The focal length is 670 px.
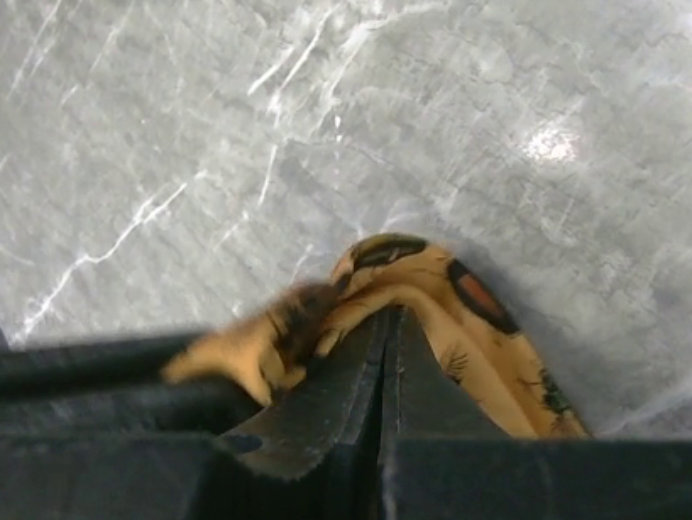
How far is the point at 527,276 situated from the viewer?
146mm

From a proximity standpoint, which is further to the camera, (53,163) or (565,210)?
(53,163)

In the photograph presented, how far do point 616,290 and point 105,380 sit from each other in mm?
95

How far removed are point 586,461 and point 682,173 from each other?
103 mm

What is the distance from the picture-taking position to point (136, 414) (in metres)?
0.10

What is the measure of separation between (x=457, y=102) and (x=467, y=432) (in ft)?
0.31

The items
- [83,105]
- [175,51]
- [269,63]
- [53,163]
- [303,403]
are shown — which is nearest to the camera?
[303,403]

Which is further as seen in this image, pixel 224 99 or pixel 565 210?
pixel 224 99

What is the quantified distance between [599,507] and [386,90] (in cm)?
14.6

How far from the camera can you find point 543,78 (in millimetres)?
135

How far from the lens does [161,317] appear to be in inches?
10.52

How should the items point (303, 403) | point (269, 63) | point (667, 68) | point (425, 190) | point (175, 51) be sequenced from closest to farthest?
point (303, 403) < point (667, 68) < point (425, 190) < point (269, 63) < point (175, 51)

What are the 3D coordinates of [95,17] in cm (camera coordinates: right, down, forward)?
(-9.8, -9.5, 26.8)

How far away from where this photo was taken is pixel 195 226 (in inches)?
9.44

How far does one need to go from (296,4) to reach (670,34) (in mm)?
105

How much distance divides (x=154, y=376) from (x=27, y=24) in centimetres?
27.1

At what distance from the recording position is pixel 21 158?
0.34m

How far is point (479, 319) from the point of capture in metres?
0.14

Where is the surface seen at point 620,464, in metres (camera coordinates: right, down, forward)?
(0.014, 0.010, 0.032)

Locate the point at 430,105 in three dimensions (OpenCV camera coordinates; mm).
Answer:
(20, -37, 157)

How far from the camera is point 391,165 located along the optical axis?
0.555ft

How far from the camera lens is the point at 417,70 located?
6.25 inches
